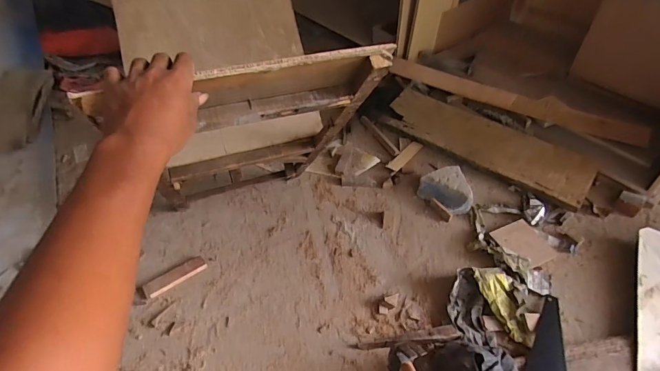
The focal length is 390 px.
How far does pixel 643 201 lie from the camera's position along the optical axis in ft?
3.441

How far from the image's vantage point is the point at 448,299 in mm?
867

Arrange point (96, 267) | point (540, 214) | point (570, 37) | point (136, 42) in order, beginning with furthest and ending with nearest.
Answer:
point (570, 37), point (540, 214), point (136, 42), point (96, 267)

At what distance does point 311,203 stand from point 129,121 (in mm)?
788

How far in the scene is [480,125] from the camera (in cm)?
122.9

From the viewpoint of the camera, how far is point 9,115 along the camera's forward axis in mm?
1322

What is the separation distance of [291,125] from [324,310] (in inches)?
16.62

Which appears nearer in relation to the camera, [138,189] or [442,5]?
[138,189]

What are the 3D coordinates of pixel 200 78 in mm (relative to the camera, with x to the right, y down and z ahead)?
(-136, -112, 409)

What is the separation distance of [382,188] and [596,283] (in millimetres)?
570

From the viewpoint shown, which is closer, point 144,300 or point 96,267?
point 96,267

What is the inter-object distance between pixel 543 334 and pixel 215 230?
804mm

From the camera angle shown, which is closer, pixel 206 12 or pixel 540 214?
pixel 206 12

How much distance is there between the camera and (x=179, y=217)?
1068 millimetres

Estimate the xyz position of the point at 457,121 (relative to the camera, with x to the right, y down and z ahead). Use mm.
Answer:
(410, -206, 1251)

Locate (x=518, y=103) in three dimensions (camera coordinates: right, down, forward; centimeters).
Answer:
(61.9, -26.8, 127.3)

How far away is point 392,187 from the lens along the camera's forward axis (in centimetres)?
113.7

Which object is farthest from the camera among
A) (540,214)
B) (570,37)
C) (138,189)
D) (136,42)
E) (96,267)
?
(570,37)

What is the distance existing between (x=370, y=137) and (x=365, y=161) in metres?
0.119

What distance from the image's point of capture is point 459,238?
101.1 cm

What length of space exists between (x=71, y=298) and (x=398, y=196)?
0.968 meters

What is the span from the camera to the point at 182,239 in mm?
1017

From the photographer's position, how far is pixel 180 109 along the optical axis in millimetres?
370
